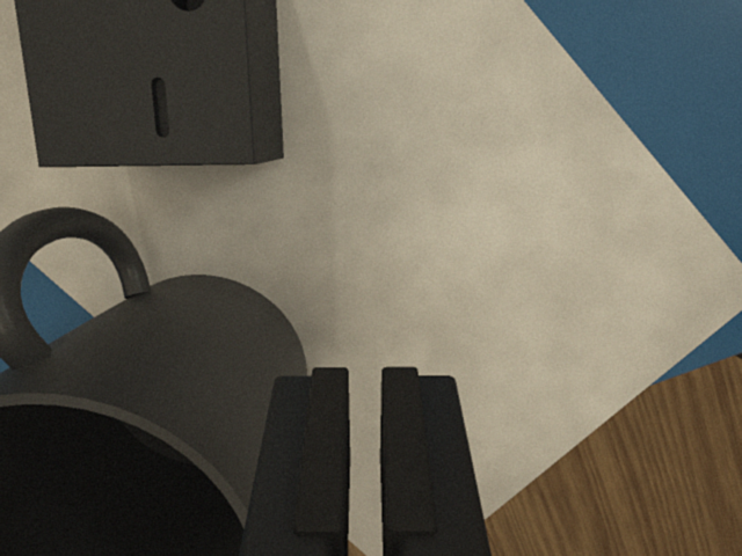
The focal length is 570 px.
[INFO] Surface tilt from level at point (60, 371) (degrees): 90°
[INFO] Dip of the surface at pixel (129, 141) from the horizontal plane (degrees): 0°
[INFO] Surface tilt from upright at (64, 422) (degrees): 2°
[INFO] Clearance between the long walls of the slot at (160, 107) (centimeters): 0.4 centimeters
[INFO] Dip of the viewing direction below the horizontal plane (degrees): 76°
